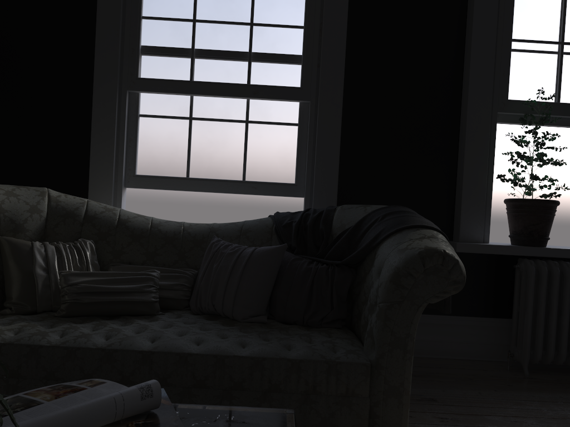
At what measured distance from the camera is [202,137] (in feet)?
12.3

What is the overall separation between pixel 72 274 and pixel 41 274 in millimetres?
174

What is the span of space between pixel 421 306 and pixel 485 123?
2089 millimetres

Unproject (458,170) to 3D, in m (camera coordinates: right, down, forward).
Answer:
(1.33, -0.40, 3.78)

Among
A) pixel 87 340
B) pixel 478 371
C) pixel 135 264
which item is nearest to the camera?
pixel 87 340

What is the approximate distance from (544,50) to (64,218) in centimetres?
362

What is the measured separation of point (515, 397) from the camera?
304cm

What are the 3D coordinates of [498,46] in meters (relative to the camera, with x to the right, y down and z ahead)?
(1.60, -1.33, 3.69)

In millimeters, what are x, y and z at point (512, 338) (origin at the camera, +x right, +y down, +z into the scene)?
(1692, 854, 3664)

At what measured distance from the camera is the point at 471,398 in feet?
9.79

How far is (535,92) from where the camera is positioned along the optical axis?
147 inches

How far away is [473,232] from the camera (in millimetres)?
3694

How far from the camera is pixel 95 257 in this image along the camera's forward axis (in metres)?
2.96

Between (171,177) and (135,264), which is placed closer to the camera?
(135,264)

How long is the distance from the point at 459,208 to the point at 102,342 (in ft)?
8.83

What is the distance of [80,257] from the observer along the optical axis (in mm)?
2882

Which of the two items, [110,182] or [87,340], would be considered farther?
[110,182]

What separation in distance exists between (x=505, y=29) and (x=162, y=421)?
3.80 metres

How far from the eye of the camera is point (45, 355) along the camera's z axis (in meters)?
2.16

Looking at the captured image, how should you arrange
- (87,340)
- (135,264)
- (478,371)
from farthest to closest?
(478,371)
(135,264)
(87,340)

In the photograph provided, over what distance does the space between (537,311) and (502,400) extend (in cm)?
84

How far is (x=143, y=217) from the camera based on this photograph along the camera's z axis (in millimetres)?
3266

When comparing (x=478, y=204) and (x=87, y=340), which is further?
(x=478, y=204)
